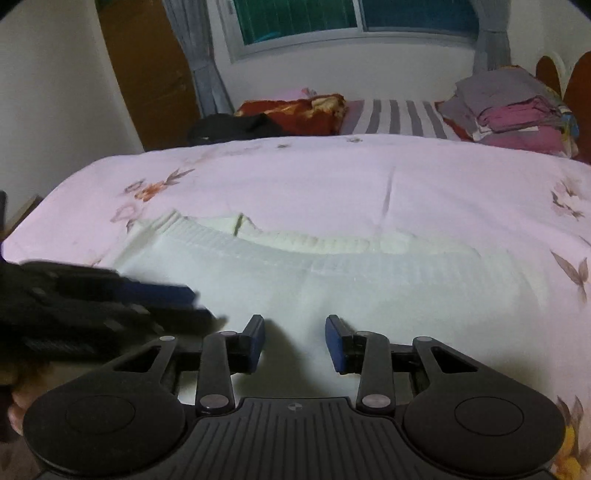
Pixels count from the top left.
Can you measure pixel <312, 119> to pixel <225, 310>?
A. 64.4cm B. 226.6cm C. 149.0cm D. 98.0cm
D
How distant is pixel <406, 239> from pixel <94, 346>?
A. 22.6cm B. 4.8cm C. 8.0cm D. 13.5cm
A
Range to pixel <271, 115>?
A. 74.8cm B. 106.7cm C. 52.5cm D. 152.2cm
B
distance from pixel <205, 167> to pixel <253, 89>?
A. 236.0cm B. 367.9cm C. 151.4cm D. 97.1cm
C
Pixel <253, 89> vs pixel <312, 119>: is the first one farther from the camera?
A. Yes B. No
A
